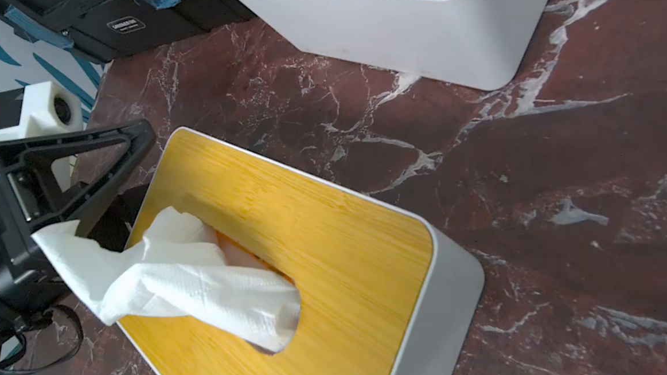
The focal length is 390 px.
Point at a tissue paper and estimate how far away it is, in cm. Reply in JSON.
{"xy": [174, 276], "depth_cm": 16.4}
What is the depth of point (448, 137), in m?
0.258
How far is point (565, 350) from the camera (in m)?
0.194
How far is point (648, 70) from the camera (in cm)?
20.5
